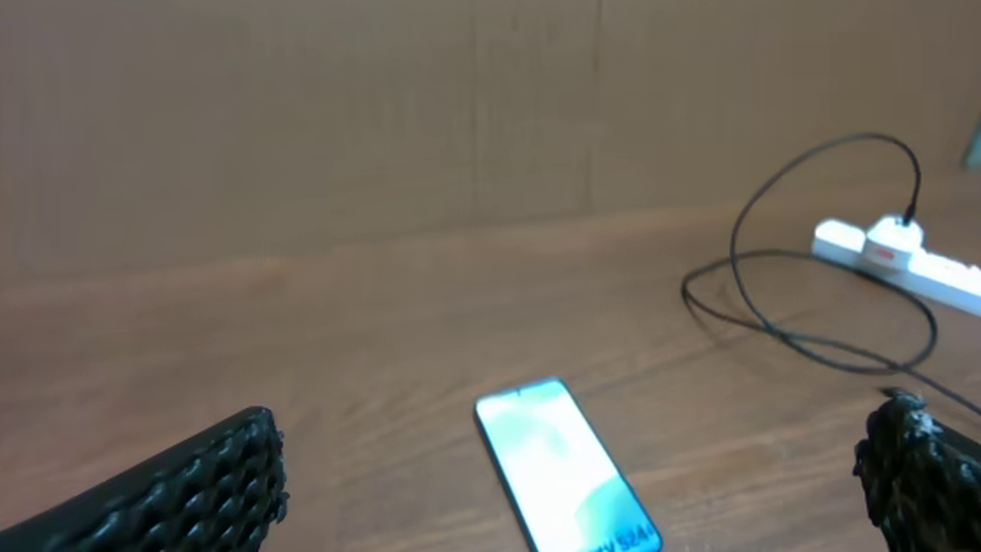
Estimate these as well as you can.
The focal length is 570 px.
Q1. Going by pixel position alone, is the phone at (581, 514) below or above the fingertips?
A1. Below.

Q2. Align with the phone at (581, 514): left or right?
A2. Right.

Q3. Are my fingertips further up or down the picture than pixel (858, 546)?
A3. Up.

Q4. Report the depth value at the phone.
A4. 36.1 centimetres.

